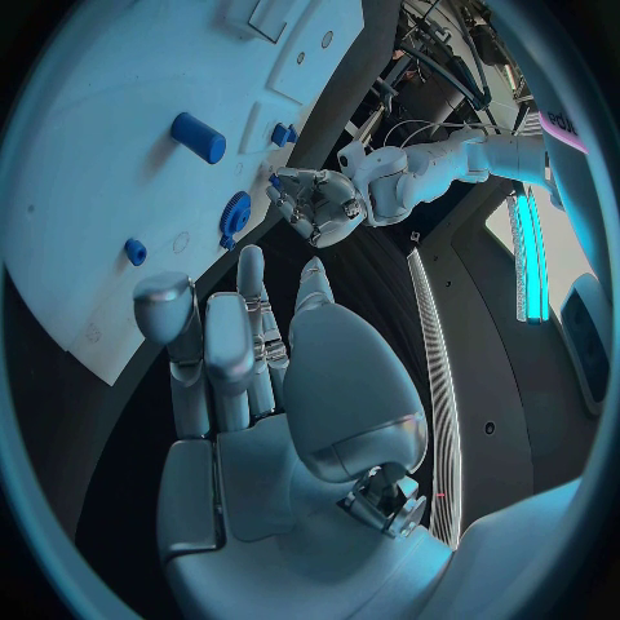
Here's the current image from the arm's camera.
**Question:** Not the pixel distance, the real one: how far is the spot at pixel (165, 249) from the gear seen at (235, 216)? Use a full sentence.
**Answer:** The distance separating the spot at pixel (165, 249) and the gear seen at (235, 216) is roughly 11 cm.

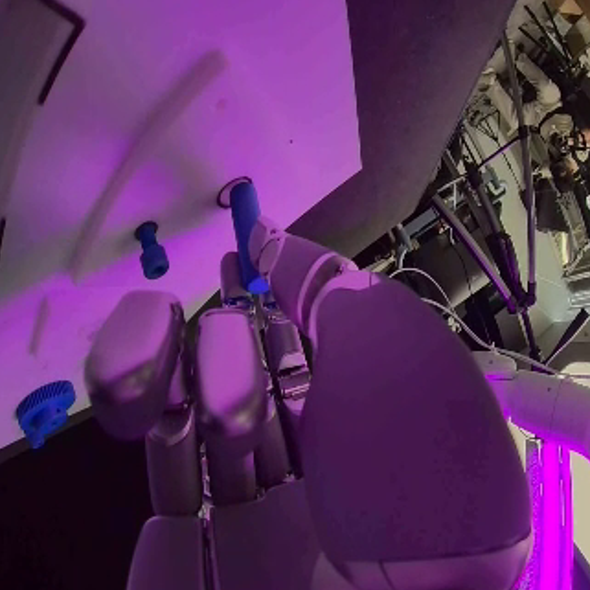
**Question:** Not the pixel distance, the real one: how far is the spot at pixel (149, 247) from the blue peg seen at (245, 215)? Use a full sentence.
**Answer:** The distance separating the spot at pixel (149, 247) and the blue peg seen at (245, 215) is roughly 5 cm.

